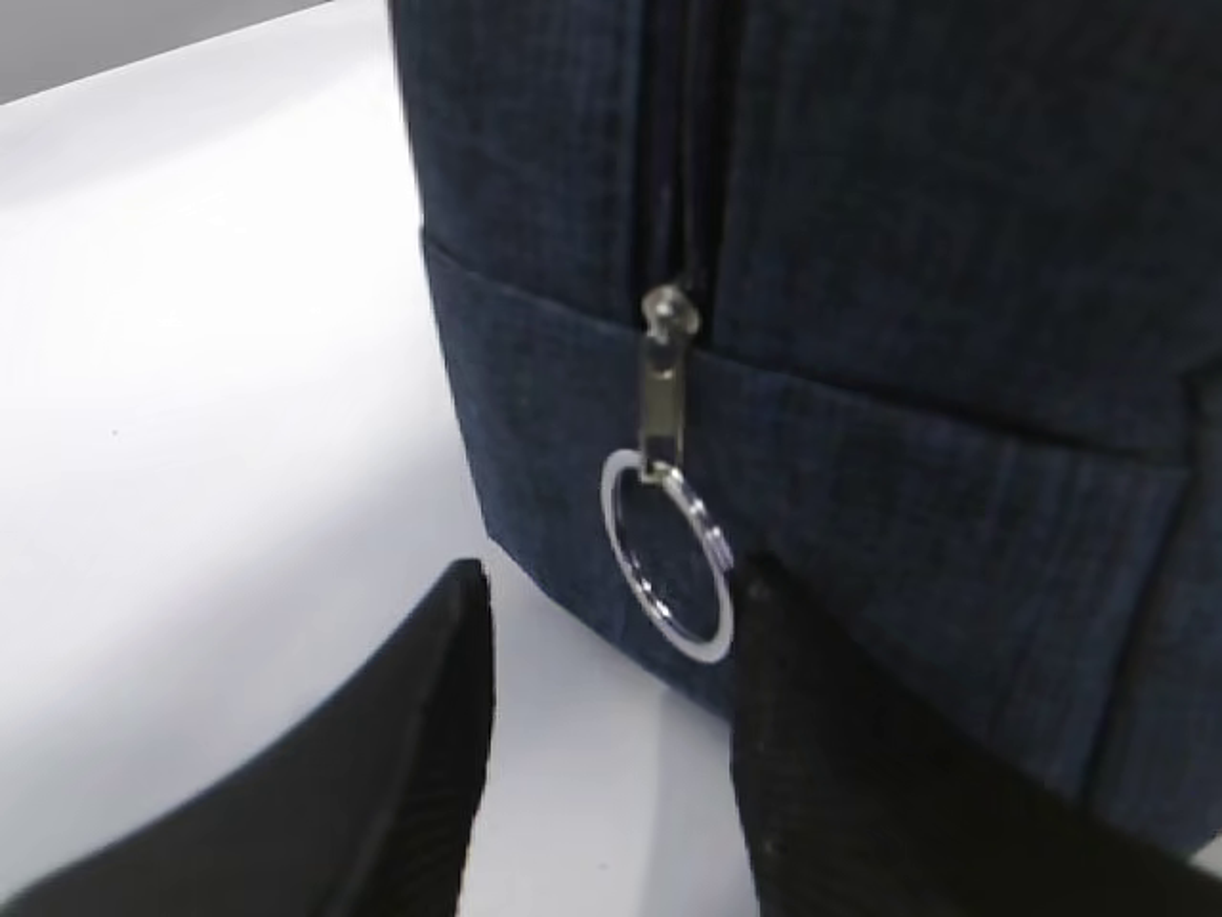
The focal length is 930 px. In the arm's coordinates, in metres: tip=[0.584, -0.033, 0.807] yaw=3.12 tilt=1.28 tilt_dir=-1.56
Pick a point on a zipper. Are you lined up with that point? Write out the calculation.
Zipper: pixel (663, 373)
Spot straight below the gripper: (632, 820)
Gap right in the picture ≈ 0.010 m
Gap up in the picture ≈ 0.014 m
Picture right, in the arm's axes = (cos(yaw), sin(yaw)) = (cos(3.12), sin(3.12)) = (-1.000, 0.022)
Picture up, in the arm's axes = (-sin(yaw), cos(yaw)) = (-0.022, -1.000)
Move = gap right * picture right + gap up * picture up = 0.010 * (-1.000, 0.022) + 0.014 * (-0.022, -1.000) = (-0.010, -0.014) m
Target = tip + move = (0.584, -0.033) + (-0.010, -0.014) = (0.574, -0.047) m
Distance to move = sqrt((-0.010)^2 + (-0.014)^2) = 0.017 m
Lined up (within 0.02 m)? 0.017 < 0.02, so yes
